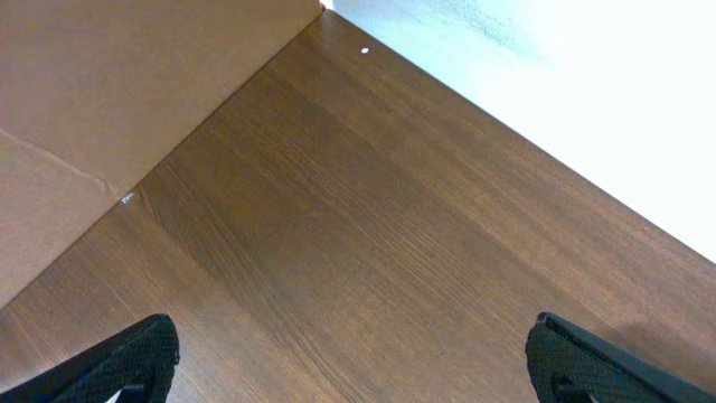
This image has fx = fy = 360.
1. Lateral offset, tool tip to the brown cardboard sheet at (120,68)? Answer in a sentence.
The lateral offset of the brown cardboard sheet at (120,68) from the gripper fingertips is 26.1 cm left.
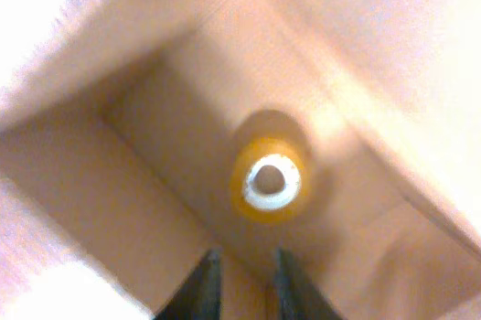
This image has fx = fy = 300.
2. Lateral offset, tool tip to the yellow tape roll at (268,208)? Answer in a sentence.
The lateral offset of the yellow tape roll at (268,208) from the gripper fingertips is 1.2 cm right.
